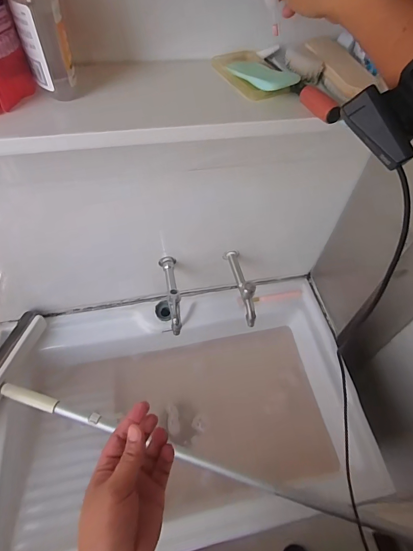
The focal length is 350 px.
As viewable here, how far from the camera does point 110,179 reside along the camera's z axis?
2.709 feet

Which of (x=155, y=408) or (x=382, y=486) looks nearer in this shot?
(x=382, y=486)

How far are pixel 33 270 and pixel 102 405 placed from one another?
0.392m

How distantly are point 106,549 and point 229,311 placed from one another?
67.1 centimetres

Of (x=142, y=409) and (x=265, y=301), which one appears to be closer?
(x=142, y=409)

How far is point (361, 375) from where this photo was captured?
107.5cm

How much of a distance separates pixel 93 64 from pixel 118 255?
53.5 centimetres

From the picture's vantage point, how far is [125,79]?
17.09 inches

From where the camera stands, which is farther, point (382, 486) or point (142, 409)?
point (382, 486)

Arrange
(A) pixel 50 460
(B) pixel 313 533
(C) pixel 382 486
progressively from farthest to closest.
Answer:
(B) pixel 313 533, (A) pixel 50 460, (C) pixel 382 486

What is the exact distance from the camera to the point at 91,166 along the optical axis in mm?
814

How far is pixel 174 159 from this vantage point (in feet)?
2.538

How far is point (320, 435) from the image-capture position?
933 millimetres

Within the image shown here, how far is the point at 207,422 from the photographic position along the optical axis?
918mm

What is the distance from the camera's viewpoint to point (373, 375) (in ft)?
3.451

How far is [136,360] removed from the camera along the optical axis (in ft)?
3.154

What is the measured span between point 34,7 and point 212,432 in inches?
35.50

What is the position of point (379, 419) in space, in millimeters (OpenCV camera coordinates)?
(495, 405, 1051)

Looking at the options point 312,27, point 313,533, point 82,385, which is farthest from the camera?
point 313,533

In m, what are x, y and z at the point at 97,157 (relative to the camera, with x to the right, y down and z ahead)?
(-0.257, -0.282, 0.800)

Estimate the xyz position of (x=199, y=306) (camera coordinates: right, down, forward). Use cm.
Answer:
(-2.0, 7.8, 96.4)

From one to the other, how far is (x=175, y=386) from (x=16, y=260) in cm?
51.9

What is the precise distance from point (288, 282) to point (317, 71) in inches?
26.50
